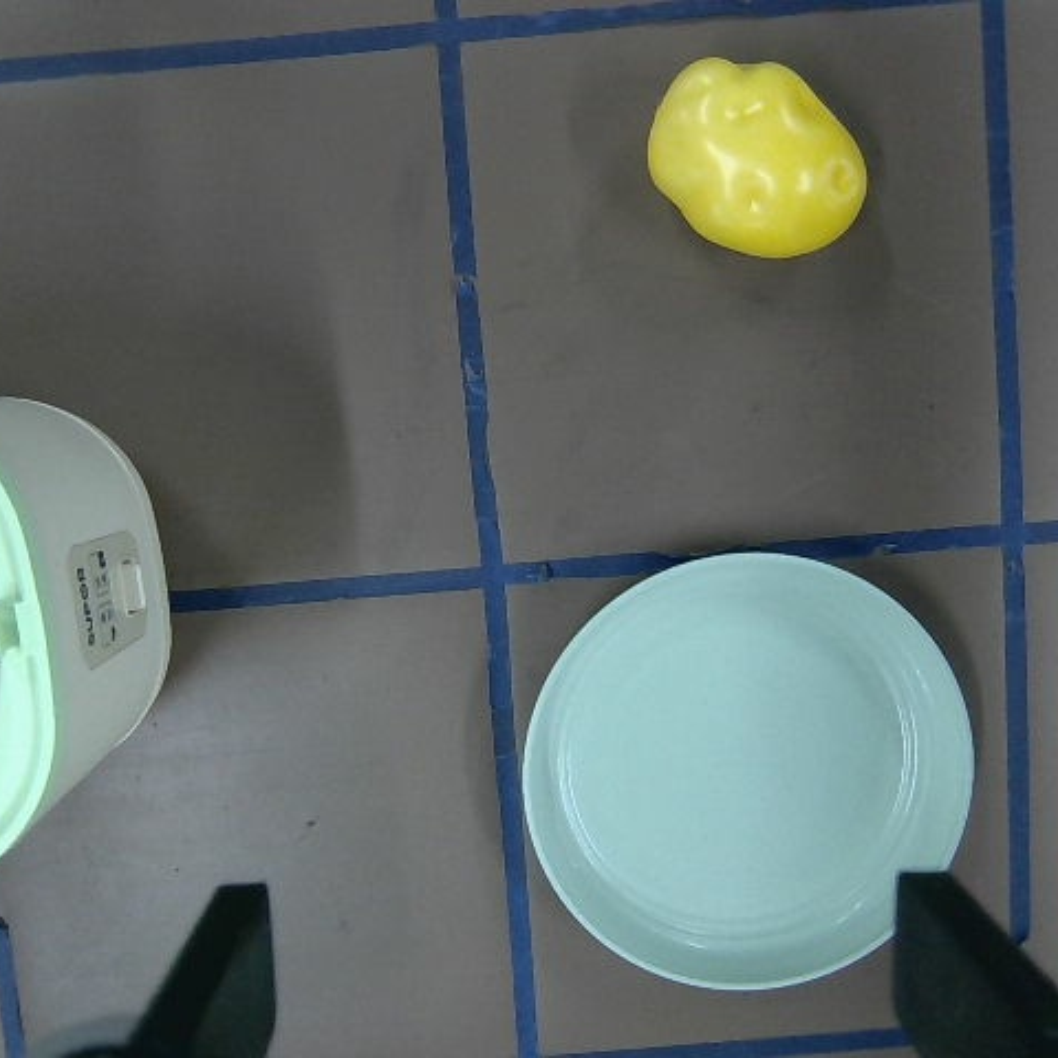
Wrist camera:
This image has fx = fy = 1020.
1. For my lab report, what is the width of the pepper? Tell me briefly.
9.3 centimetres wide.
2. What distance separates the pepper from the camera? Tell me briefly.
Approximately 40.6 centimetres.
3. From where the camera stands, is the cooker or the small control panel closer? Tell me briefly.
It's the cooker.
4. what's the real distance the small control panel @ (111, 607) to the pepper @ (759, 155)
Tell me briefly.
Close to 30.4 centimetres.
